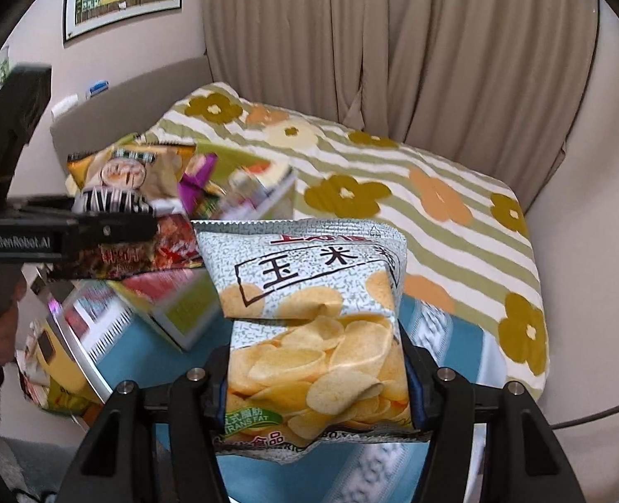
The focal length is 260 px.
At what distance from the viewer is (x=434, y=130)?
45.05 inches

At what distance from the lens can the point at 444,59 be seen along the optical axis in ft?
2.697

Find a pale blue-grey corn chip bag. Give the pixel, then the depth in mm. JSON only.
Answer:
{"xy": [313, 308], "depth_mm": 81}

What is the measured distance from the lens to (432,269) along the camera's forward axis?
0.643 m

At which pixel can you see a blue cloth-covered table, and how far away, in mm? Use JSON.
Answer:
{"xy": [144, 362], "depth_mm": 293}

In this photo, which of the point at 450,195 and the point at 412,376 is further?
the point at 450,195

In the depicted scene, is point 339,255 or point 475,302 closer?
point 339,255

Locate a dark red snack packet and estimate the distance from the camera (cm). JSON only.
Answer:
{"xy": [131, 254], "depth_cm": 12.6}

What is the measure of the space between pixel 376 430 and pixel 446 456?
0.121 feet

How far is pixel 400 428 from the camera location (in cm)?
6.7

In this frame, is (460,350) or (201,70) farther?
(201,70)

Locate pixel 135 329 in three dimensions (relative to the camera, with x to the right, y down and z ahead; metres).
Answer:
(-0.280, 0.122, 0.323)

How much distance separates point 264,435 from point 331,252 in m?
0.073

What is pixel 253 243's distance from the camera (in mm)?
107

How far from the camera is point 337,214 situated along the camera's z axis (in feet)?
2.460

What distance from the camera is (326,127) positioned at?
3.960 feet

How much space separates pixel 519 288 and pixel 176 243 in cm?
91.0

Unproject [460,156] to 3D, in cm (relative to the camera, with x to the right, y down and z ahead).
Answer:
(84.9, -54.7, 119.0)

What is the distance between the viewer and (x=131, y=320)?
0.332 m

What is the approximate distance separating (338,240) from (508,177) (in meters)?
1.481
